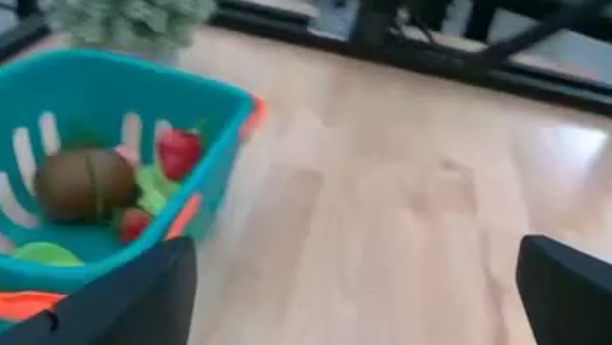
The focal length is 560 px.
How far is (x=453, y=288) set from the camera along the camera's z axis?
0.409 m

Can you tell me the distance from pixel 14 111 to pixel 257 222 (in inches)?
7.33

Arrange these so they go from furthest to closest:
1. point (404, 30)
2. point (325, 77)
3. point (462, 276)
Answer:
1. point (404, 30)
2. point (325, 77)
3. point (462, 276)

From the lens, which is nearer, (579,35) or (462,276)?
(462,276)

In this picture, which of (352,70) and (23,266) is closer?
(23,266)

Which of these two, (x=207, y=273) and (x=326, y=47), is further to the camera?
(x=326, y=47)

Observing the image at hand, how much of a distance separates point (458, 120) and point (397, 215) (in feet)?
0.695

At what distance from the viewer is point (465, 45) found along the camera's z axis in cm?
83.8

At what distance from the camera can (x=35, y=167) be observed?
0.402 m

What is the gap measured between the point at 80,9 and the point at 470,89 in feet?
1.534

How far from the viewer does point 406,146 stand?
0.566 meters

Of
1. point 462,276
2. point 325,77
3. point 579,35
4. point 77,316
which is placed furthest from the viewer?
point 579,35

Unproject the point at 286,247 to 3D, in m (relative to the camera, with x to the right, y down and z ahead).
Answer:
(-0.014, 0.055, 0.418)

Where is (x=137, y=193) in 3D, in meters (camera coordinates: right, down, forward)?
(-0.119, 0.015, 0.400)

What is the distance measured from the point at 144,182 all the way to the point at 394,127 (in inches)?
11.46

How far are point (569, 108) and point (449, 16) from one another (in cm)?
42.7

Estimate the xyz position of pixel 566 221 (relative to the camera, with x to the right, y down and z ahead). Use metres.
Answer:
(0.235, 0.044, 0.502)

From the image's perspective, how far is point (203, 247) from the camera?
402 mm

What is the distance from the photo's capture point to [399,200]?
48.9cm

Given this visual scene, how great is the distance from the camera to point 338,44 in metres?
0.740

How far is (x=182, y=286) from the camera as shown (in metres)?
0.098

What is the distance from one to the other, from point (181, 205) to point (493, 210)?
12.40 inches

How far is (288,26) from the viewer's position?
2.448ft
